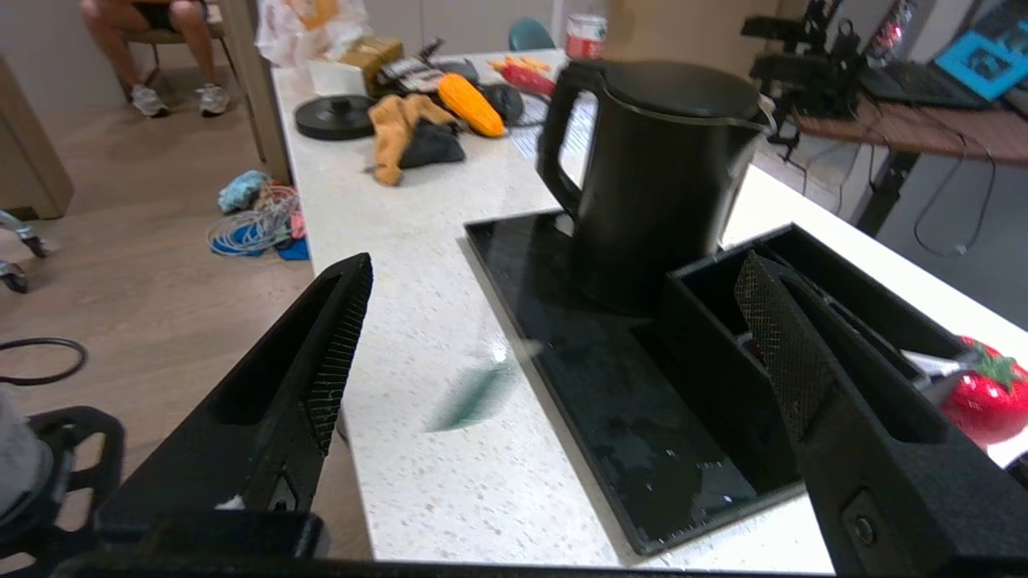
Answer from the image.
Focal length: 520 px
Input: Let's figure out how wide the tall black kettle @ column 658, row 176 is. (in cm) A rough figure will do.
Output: 21 cm or so.
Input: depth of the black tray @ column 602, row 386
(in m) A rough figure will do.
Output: Its depth is about 0.43 m.
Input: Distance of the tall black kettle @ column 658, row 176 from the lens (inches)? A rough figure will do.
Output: Around 17 in.
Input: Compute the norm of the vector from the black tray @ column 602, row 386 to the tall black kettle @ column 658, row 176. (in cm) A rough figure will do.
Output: I get 18 cm.
